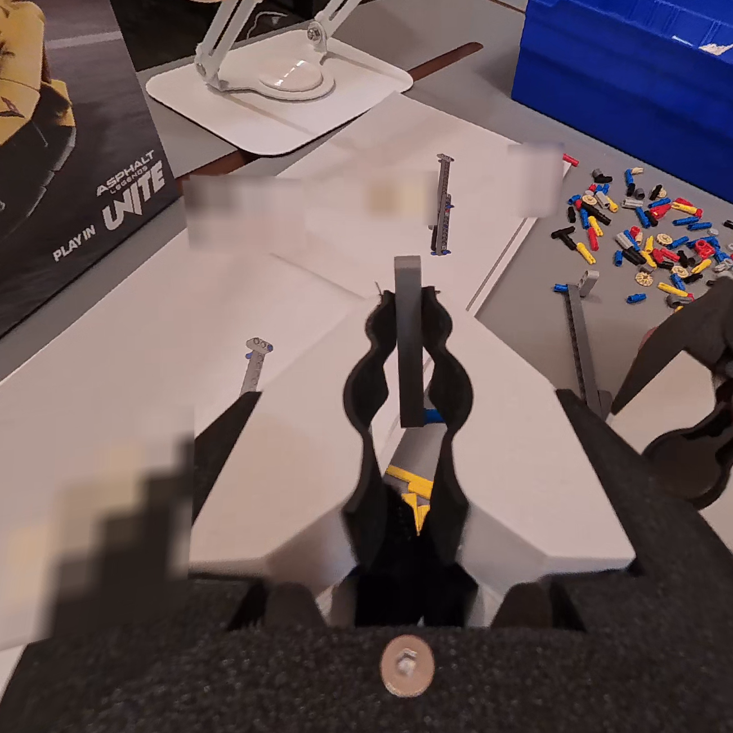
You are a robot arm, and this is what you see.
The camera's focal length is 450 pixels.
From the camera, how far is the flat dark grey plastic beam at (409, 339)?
140 millimeters
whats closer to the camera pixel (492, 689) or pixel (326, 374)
pixel (492, 689)
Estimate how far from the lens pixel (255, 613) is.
63 millimeters
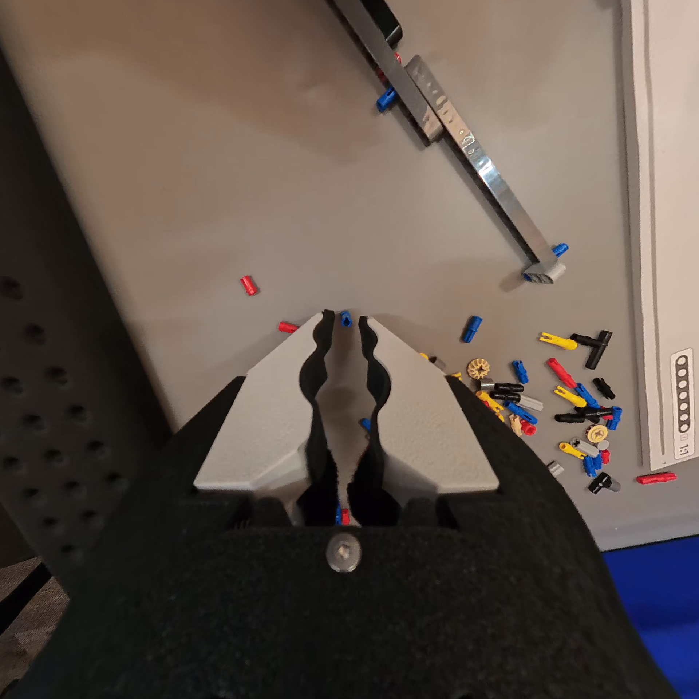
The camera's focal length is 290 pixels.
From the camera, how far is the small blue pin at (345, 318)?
161 millimeters
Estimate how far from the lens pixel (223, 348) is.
167 millimeters
